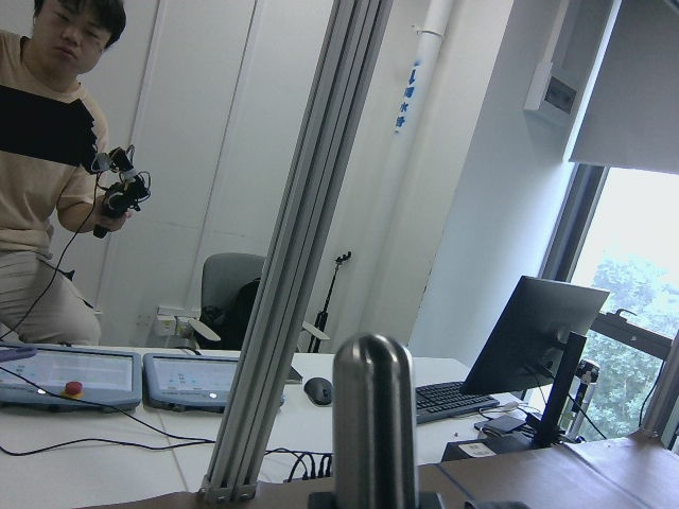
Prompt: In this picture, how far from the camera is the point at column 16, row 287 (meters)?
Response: 1.3

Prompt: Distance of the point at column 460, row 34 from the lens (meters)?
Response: 2.6

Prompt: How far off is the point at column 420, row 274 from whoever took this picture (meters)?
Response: 2.6

